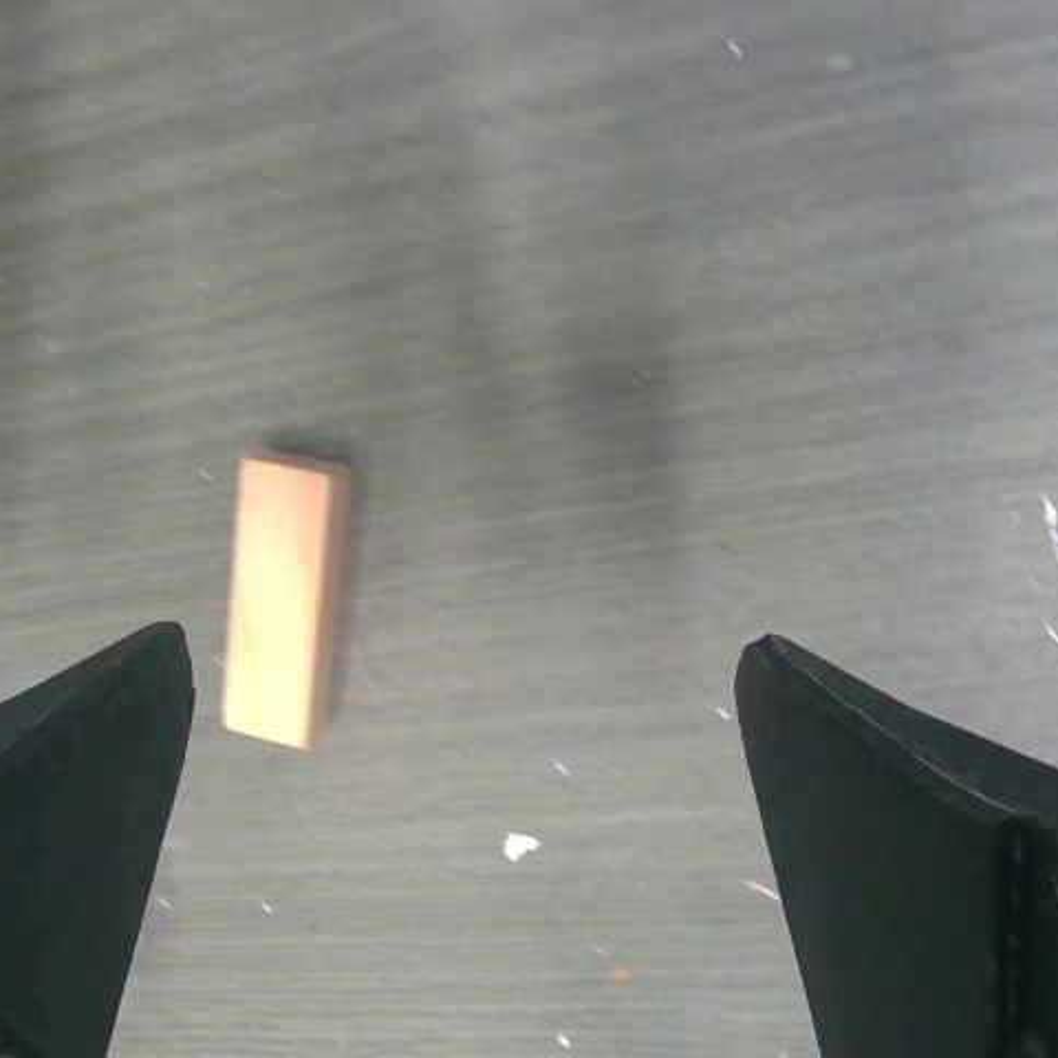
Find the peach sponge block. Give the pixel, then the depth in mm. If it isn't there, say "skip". (287, 602), 241 millimetres
